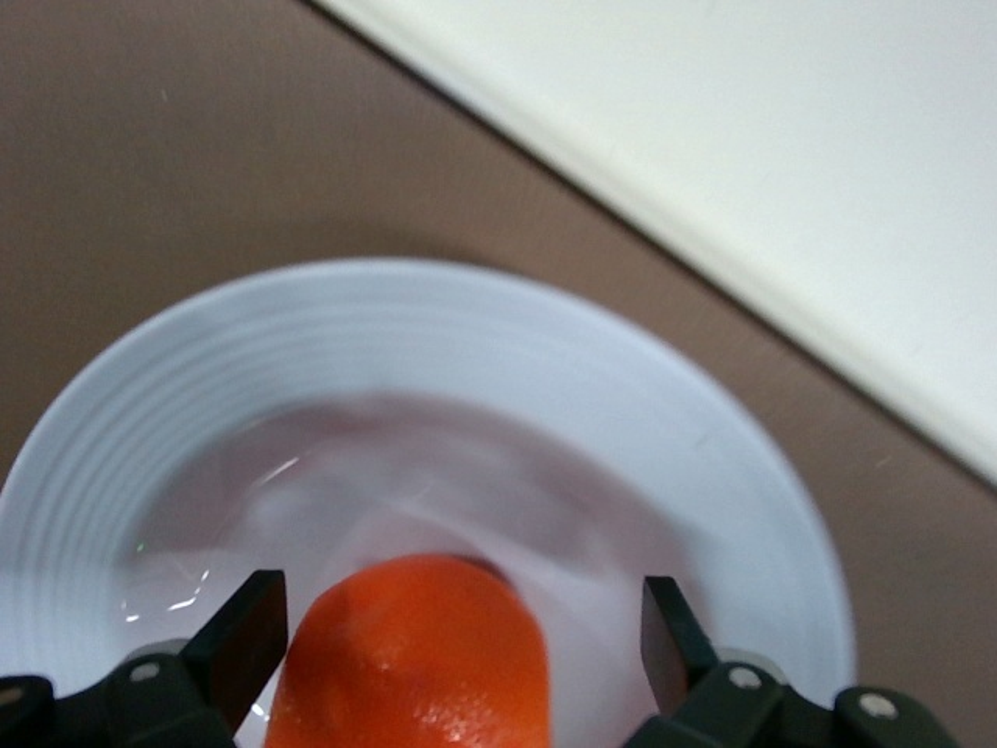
Estimate how far from the lens the white-lavender plate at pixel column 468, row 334 is.

13.9 cm

Measure the sideways offset of the white-lavender plate from the jaws.

right: 0.2 cm

how much left or right till im lined up with the orange

left: 0.9 cm

